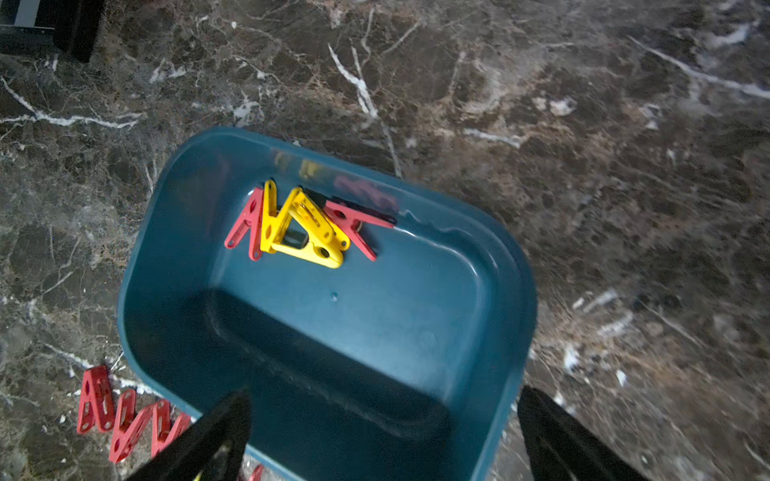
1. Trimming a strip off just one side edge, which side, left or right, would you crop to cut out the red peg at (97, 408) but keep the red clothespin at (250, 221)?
left
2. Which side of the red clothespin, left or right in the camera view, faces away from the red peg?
right
